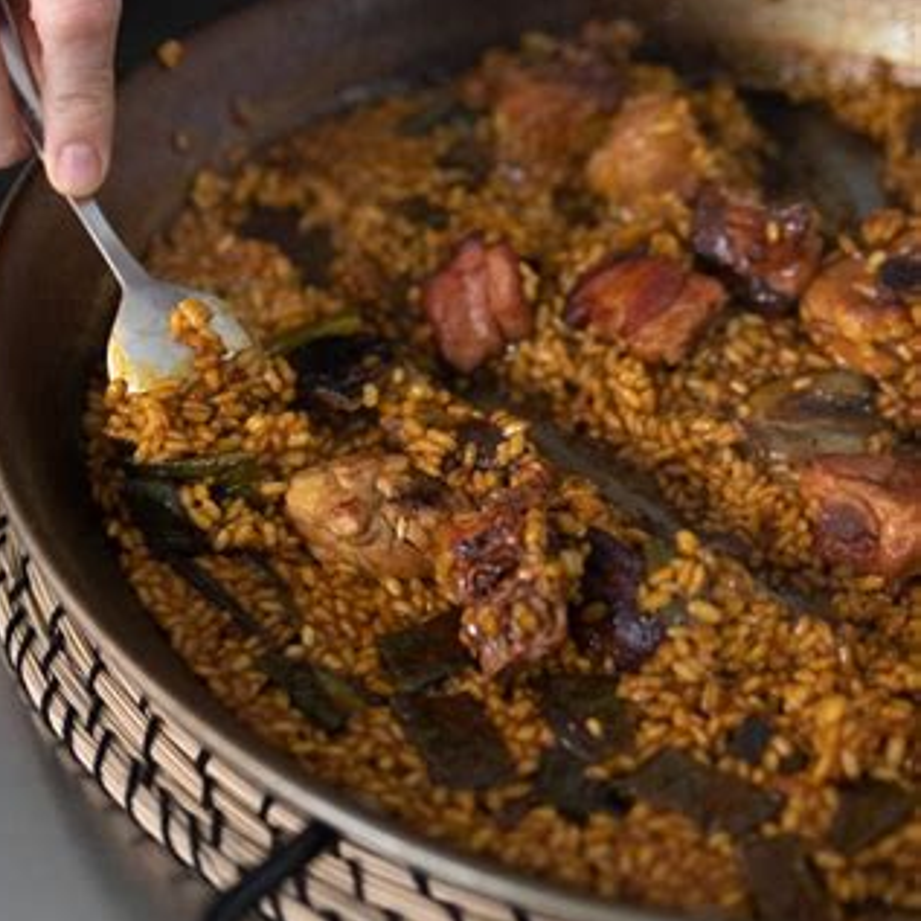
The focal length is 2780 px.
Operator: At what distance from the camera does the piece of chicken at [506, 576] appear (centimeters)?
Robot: Approximately 73.1 centimeters.
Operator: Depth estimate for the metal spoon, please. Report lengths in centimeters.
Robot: Maybe 81.0 centimeters.
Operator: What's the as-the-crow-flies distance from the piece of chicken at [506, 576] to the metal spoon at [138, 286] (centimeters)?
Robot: Roughly 15.1 centimeters in a straight line.
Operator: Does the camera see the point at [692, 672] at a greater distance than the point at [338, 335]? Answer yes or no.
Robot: No
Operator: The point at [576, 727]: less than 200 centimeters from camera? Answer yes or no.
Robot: Yes
